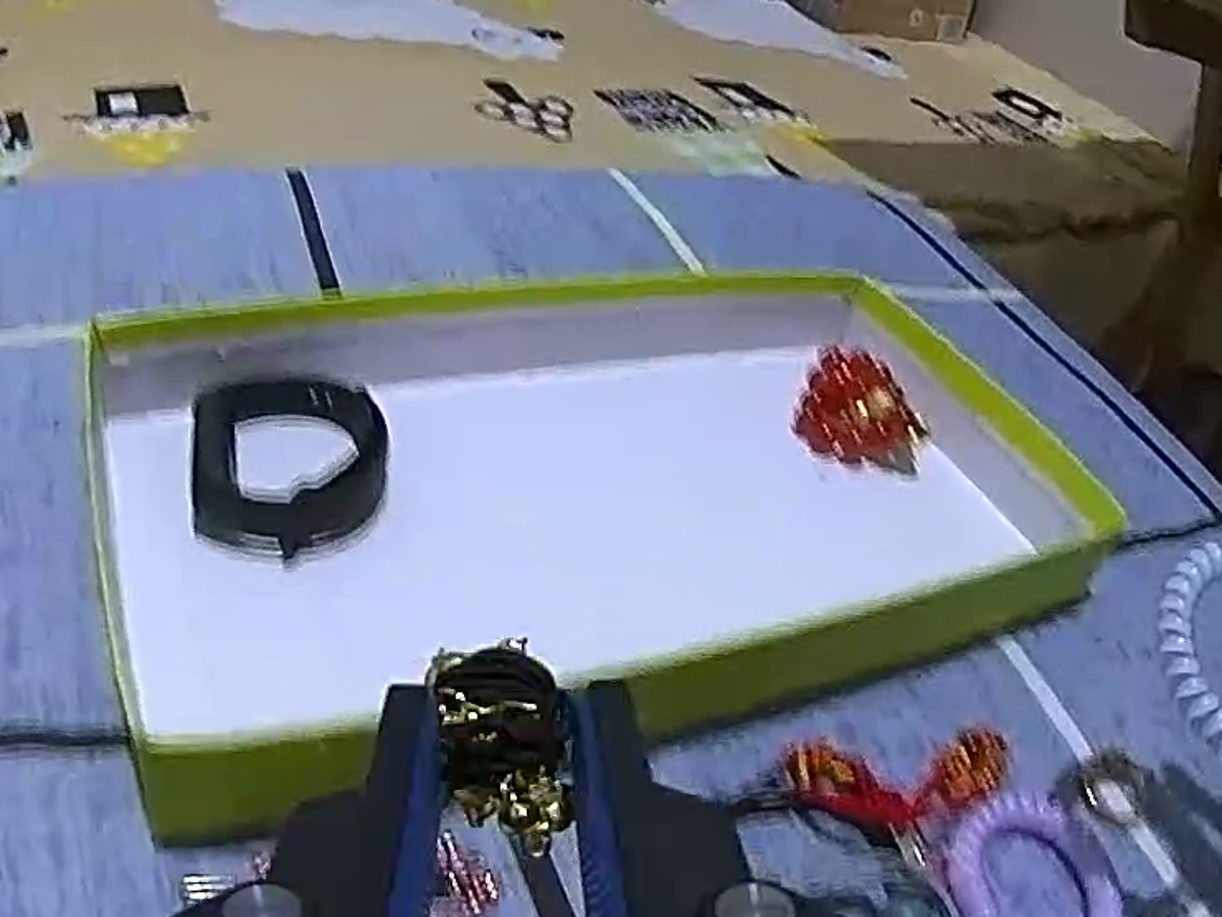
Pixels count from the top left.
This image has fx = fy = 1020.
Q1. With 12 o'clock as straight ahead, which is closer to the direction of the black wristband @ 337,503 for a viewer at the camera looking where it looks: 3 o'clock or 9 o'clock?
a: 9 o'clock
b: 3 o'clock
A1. a: 9 o'clock

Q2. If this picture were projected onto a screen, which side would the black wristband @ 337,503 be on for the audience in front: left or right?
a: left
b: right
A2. a: left

